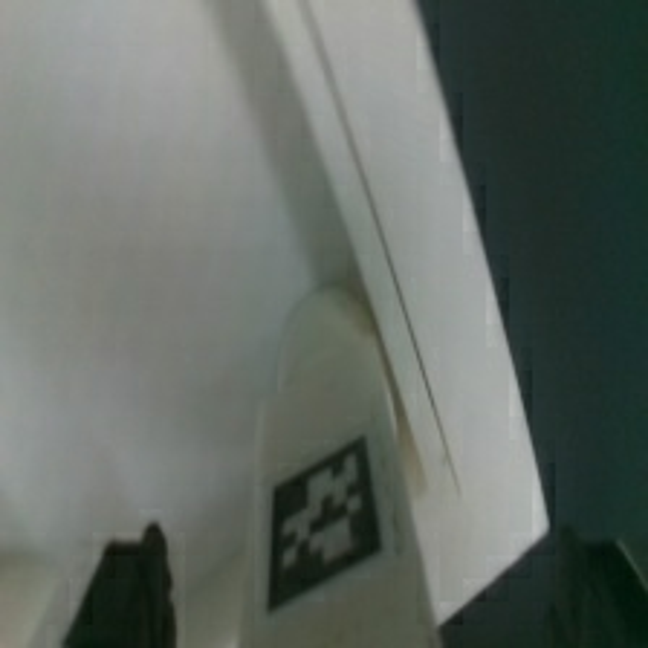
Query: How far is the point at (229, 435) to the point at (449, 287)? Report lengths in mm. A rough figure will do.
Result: Close to 76 mm.
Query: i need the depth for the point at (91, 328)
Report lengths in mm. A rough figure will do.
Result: That's 138 mm.
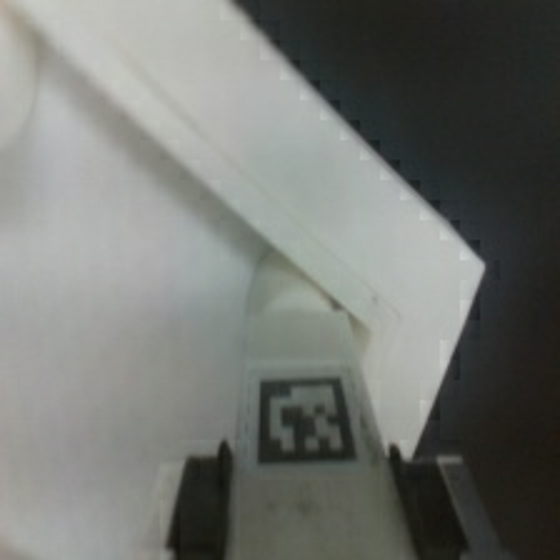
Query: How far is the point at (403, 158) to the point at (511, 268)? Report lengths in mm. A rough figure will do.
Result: Close to 53 mm.
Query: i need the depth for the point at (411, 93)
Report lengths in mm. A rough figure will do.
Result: That's 143 mm.
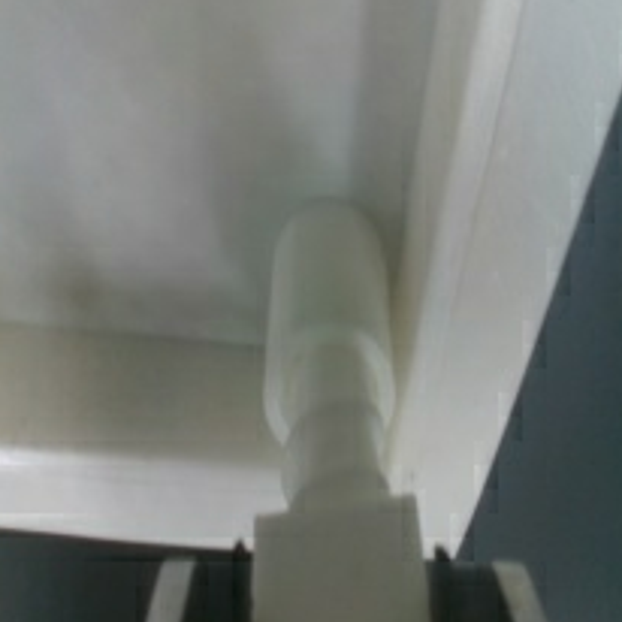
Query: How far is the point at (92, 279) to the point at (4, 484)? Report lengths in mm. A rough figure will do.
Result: Close to 42 mm.
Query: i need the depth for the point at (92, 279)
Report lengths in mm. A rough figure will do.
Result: That's 140 mm.
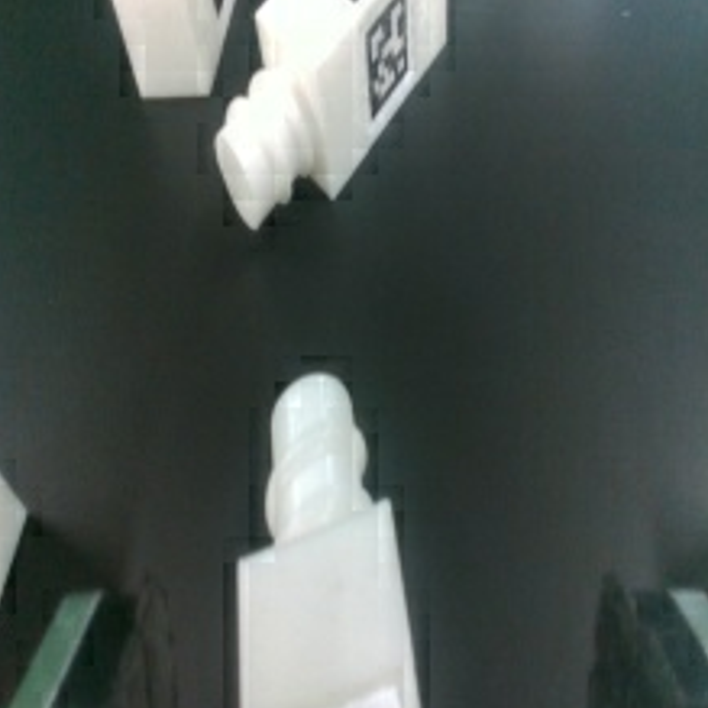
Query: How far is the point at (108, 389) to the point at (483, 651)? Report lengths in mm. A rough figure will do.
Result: Close to 116 mm.
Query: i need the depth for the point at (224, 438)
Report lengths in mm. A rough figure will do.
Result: That's 145 mm.
